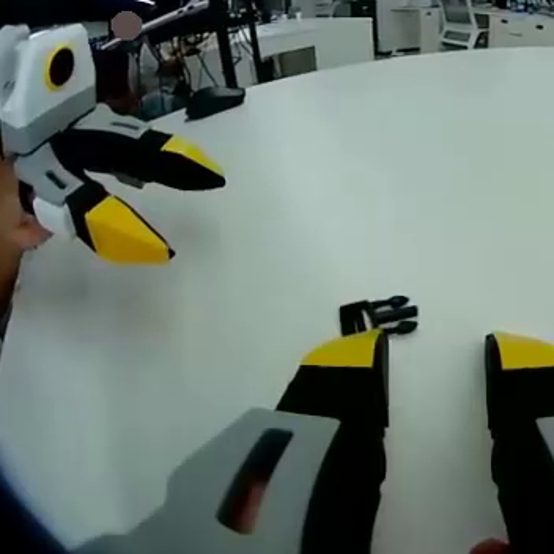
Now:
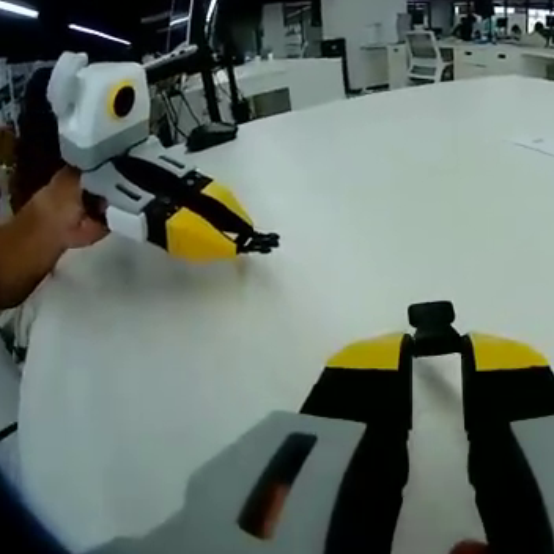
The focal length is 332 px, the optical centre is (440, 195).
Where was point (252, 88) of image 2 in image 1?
[277, 46]
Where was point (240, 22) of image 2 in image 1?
out of view
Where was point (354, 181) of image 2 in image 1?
[377, 170]
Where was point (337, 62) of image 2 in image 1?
[367, 22]
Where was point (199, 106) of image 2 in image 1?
[216, 65]
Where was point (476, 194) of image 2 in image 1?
[541, 203]
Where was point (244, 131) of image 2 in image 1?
[252, 95]
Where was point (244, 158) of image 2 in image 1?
[249, 124]
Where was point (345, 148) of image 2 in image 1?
[368, 121]
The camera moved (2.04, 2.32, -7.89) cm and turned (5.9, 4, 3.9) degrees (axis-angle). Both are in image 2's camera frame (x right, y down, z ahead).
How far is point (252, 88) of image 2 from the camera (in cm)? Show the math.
Match in image 1: (277, 46)
Lens distortion: too large to triangulate
Estimated depth ~ 171.8 cm
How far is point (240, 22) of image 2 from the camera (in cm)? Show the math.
Match in image 1: out of view, so can't triangulate
Estimated depth ~ 428.0 cm
